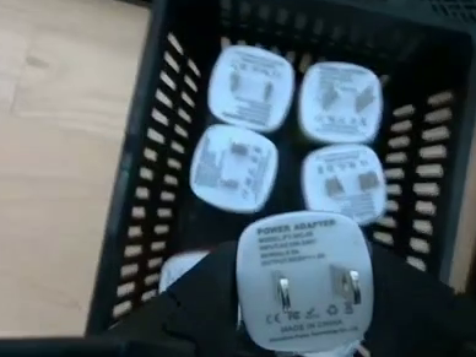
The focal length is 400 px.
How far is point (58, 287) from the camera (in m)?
0.18
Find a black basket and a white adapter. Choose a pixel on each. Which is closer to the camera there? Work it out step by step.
Black basket: at (147, 177), depth ≈ 14.9 cm
White adapter: at (301, 282), depth ≈ 8.9 cm
Comparison: 8.9 < 14.9
Closer: white adapter
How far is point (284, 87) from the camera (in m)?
0.15
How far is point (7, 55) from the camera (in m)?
0.19
